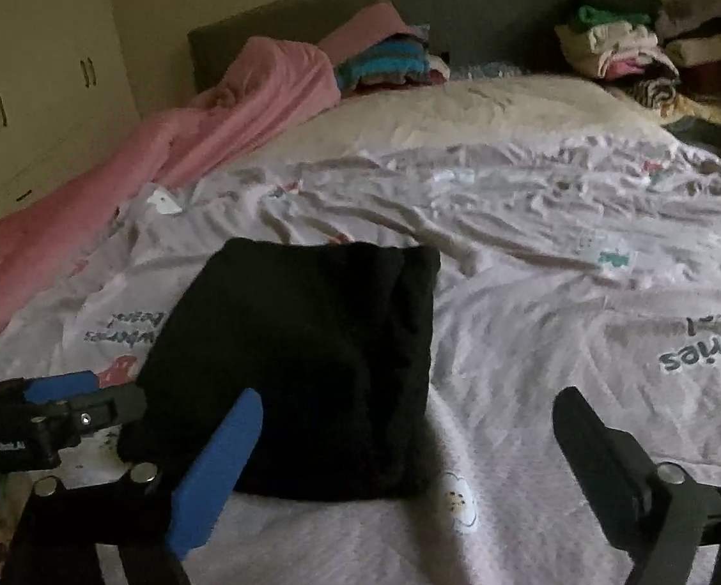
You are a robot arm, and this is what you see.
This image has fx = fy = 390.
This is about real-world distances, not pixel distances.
The distance of the spot at (441, 371) from the spot at (285, 250) is about 0.180 m.
The z-distance from the camera to the spot at (71, 288) is 0.541 m.
Comparing the spot at (442, 373) with the spot at (285, 250), the nearer to the camera is the spot at (442, 373).
The distance from the camera to the spot at (585, 23) comes out to 1.087 m.
Behind the spot at (564, 364), at a greater camera distance, sits the spot at (129, 94), by 2.053 m.
